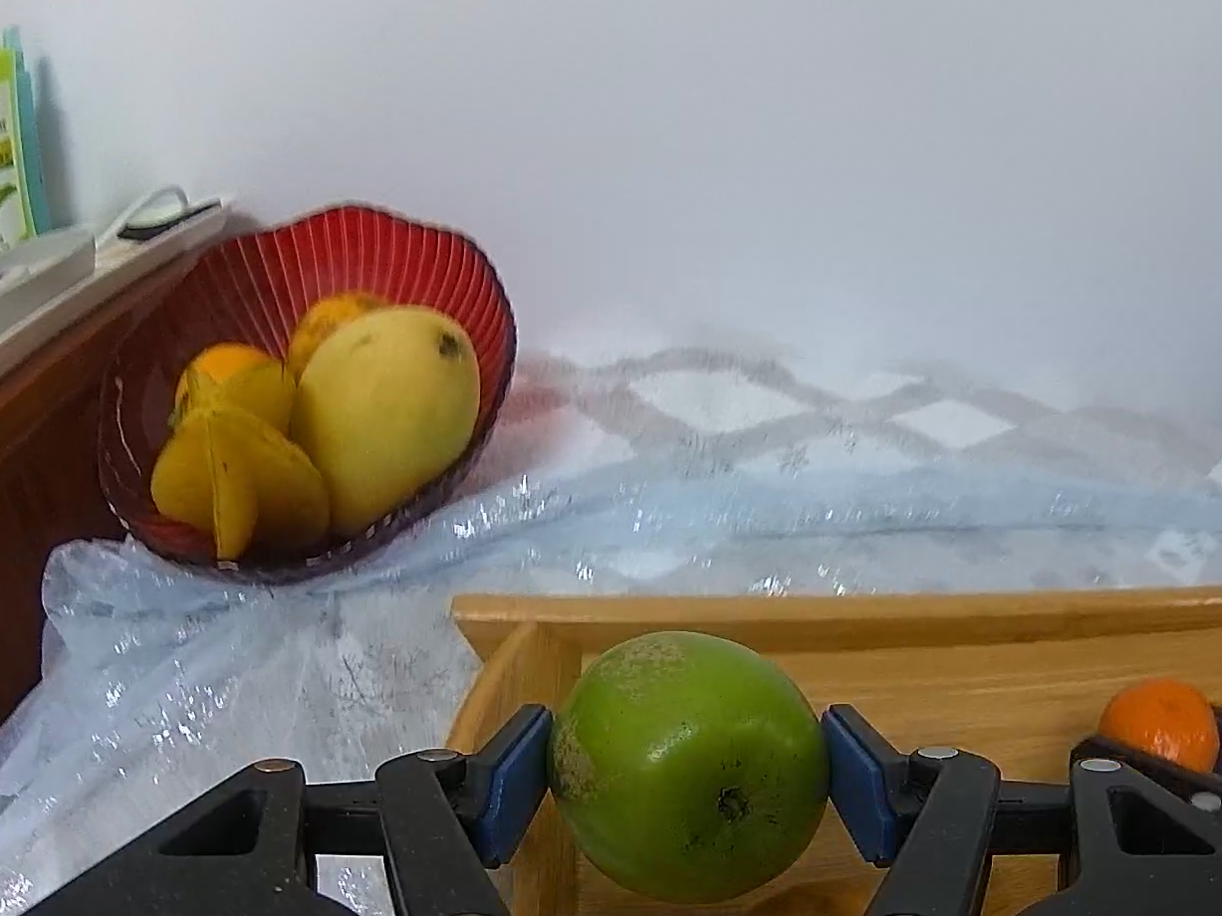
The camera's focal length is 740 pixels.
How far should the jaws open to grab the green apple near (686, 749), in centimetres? The physical width of the green apple near (686, 749) comes out to 5.0 cm.
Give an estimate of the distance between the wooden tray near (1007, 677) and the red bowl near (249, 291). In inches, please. The wooden tray near (1007, 677) and the red bowl near (249, 291) are 16.3 in apart.
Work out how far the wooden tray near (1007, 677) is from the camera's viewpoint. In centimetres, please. The estimated depth of the wooden tray near (1007, 677) from the camera is 24.8 cm.
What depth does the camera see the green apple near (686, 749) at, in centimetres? Relative to the camera, the green apple near (686, 749) sits at a depth of 12.0 cm.
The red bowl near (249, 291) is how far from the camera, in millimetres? Measured from the camera, the red bowl near (249, 291) is 341 mm away.
